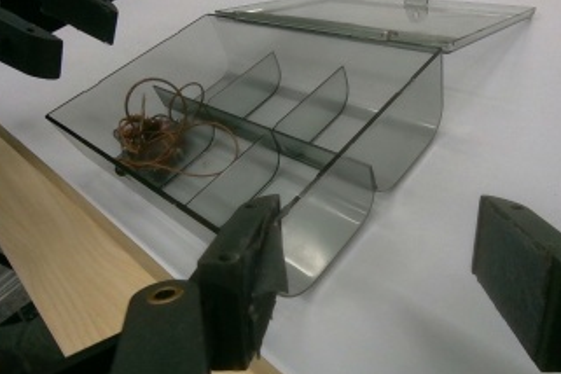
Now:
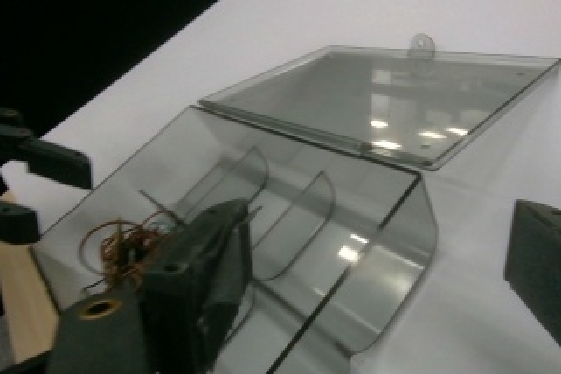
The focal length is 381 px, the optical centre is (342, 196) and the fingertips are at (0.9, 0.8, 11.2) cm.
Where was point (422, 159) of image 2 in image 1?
[443, 38]
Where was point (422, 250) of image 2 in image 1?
[428, 124]
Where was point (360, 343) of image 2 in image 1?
[382, 182]
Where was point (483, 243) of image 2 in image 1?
[475, 127]
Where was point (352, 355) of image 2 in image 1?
[375, 192]
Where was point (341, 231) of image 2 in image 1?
[352, 121]
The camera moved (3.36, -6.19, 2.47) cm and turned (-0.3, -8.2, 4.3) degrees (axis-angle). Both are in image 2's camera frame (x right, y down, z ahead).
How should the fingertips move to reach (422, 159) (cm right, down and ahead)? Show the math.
Same point in image 1: (443, 38)
Lens distortion: small
Without the rotation = (443, 38) rotated by (0.3, 8.2, -4.3) degrees = (491, 18)
Disparity in y = 18 - 159 = -141 px
Pixels from centre = 18 - 196 = -178 px
Depth = (focal length * move down - pixels from centre * move ahead) / disparity = (381 * (-6.19) - (-178) * 2.47) / (-141) = (-2358.39 - (-439.66)) / (-141) = -1918.73 / (-141) = 13.6 cm
Right of the camera = (x - centre x) * depth / focal length = (422 - 342) * 13.6 / 381 = 2.9 cm
Down from the camera = (y - centre y) * depth / focal length = (159 - 196) * 13.6 / 381 = -1.3 cm
Offset = (right, down, depth) - fingertips = (2.9, -1.3, 13.6) - (0.9, 0.8, 11.2) = (2.0, -2.1, 2.4) cm
Would the fingertips close on that exact spot? no
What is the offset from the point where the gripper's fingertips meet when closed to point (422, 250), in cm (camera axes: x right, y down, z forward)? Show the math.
Same point in image 1: (428, 124)
Lens distortion: small
Without the rotation = (428, 124) rotated by (0.3, 8.2, -4.3) degrees = (482, 110)
Disparity in y = 110 - 250 = -140 px
Pixels from centre = 110 - 196 = -86 px
Depth = (focal length * move down - pixels from centre * move ahead) / disparity = (381 * (-6.19) - (-86) * 2.47) / (-140) = (-2358.39 - (-212.42)) / (-140) = -2145.97 / (-140) = 15.3 cm
Right of the camera = (x - centre x) * depth / focal length = (422 - 342) * 15.3 / 381 = 3.2 cm
Down from the camera = (y - centre y) * depth / focal length = (250 - 196) * 15.3 / 381 = 2.2 cm
Offset = (right, down, depth) - fingertips = (3.2, 2.2, 15.3) - (0.9, 0.8, 11.2) = (2.3, 1.4, 4.1) cm
Would the fingertips close on that exact spot? no
